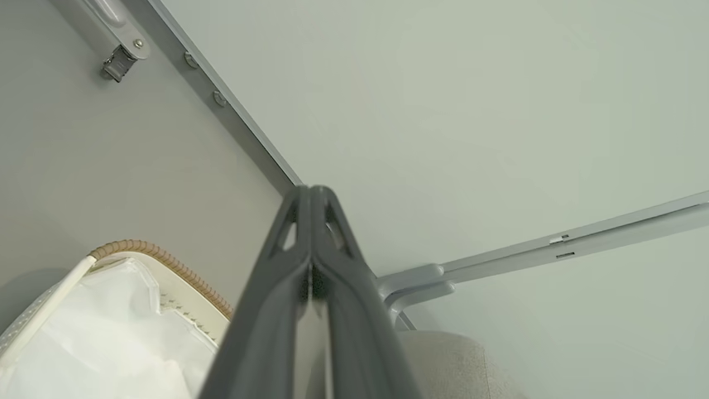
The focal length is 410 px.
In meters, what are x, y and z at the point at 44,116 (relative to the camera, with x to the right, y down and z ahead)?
(-0.426, -0.117, 0.495)

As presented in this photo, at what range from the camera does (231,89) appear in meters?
0.758

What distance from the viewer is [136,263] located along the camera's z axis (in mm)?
406

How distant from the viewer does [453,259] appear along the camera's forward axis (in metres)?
0.972

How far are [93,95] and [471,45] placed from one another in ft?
2.010

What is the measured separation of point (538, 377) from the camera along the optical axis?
3.947 ft

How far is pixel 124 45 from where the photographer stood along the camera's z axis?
581 mm

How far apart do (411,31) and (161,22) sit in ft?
1.524

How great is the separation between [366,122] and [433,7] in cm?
22.3

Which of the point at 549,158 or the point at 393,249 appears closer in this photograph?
the point at 549,158

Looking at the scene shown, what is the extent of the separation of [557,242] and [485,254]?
0.481 ft

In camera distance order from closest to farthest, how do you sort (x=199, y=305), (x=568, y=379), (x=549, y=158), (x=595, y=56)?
(x=199, y=305) < (x=595, y=56) < (x=549, y=158) < (x=568, y=379)

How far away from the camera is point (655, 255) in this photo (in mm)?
895

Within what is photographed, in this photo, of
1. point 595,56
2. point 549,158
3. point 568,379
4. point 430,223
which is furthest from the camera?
point 568,379

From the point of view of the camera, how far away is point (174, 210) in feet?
2.117

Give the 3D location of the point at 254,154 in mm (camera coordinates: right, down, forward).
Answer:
(-228, -105, 902)

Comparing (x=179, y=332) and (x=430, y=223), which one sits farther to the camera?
(x=430, y=223)

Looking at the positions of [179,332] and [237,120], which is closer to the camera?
[179,332]

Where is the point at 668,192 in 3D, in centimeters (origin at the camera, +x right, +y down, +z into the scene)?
(58.6, -1.3, 80.9)

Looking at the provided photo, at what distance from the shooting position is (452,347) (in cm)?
72.9

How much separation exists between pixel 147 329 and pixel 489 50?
0.659 metres

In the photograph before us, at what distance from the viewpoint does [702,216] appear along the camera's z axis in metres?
0.816

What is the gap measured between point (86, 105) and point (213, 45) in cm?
25.2
